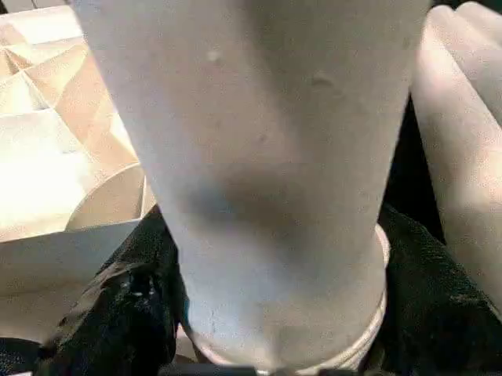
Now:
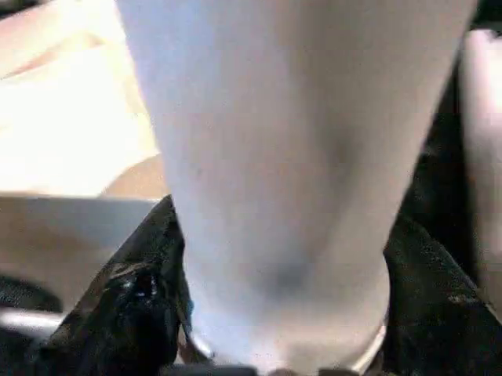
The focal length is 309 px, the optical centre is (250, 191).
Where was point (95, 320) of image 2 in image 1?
on the gripper
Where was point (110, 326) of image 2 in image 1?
on the gripper
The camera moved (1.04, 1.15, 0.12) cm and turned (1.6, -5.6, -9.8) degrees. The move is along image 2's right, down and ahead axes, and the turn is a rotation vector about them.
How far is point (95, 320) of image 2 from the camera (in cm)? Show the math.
Same point in image 1: it moves with the camera, so can't triangulate
Depth: about 6.1 cm
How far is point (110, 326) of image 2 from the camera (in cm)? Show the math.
Same point in image 1: it moves with the camera, so can't triangulate
Depth: about 6.1 cm
